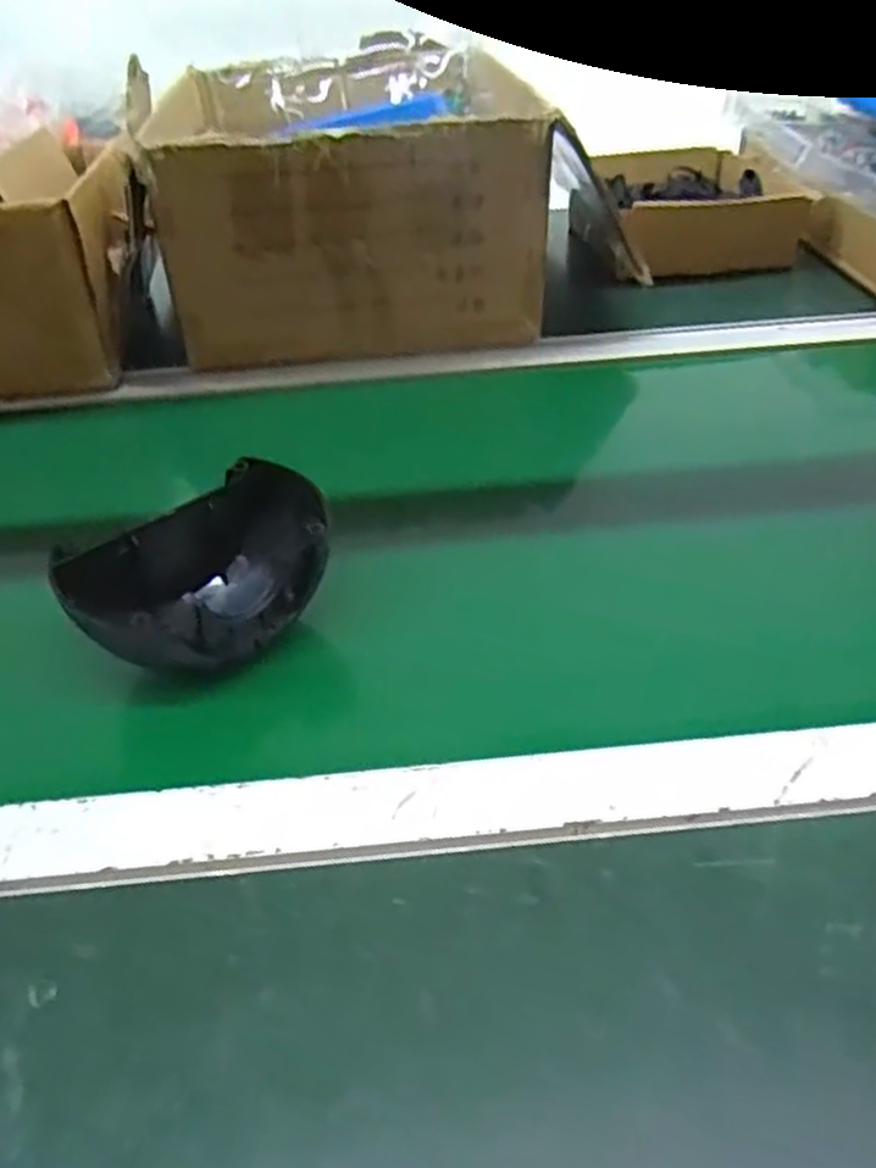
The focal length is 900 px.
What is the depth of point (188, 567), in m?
0.429
